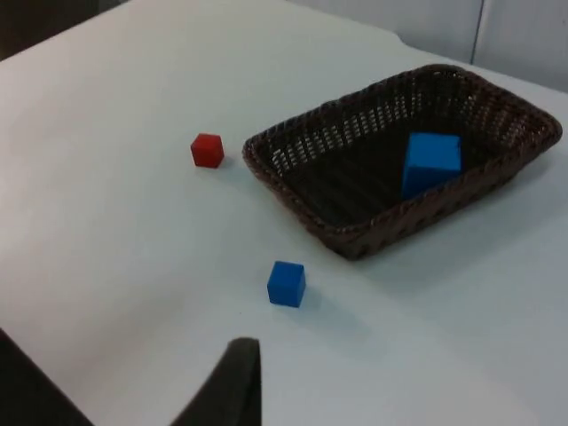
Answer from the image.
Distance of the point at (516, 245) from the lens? Approx. 21.1 in
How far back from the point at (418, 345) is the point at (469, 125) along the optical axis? Approx. 6.9 in
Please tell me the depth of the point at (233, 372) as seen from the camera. Approx. 3.9 in
